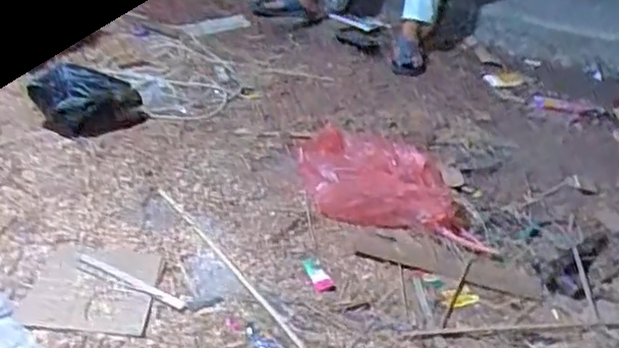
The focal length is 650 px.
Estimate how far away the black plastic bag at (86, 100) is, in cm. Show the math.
Edges: (30, 98), (142, 99)
Physical span: about 25.1 cm
Span in pixels = sqrt((142 - 30)^2 + (99 - 98)^2) = 112 px
Depth = focal length * physical span / span in pixels = 650 * 25.1 / 112 = 145.7 cm
